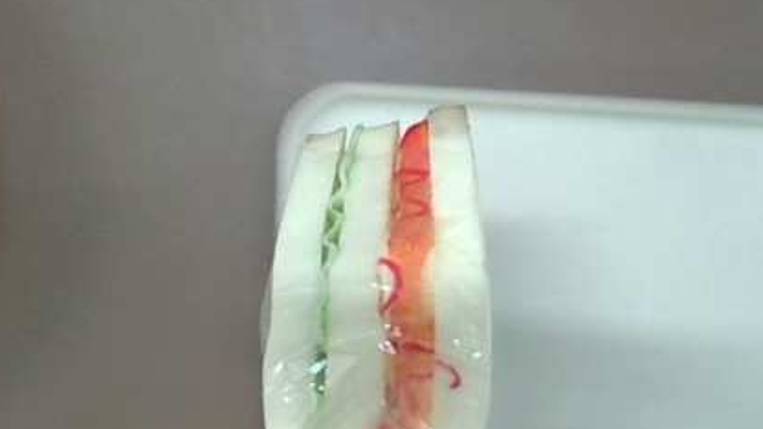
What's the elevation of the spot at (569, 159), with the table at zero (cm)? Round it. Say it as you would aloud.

zero centimetres

